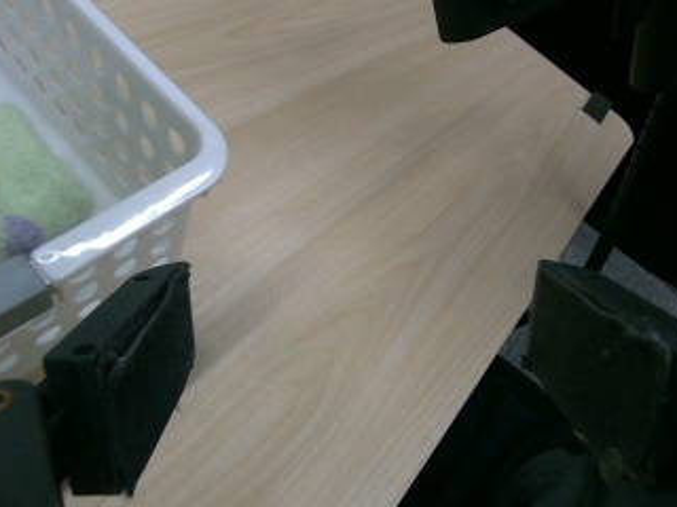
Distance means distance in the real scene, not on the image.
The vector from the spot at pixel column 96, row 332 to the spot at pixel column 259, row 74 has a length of two hundred fifty-eight millimetres.
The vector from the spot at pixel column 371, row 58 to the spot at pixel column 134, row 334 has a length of three hundred twenty-three millimetres.
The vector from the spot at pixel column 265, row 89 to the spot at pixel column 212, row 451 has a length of two hundred twelve millimetres.
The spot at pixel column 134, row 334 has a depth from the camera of seventy-one millimetres.
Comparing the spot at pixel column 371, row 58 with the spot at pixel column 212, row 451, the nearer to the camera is the spot at pixel column 212, row 451.
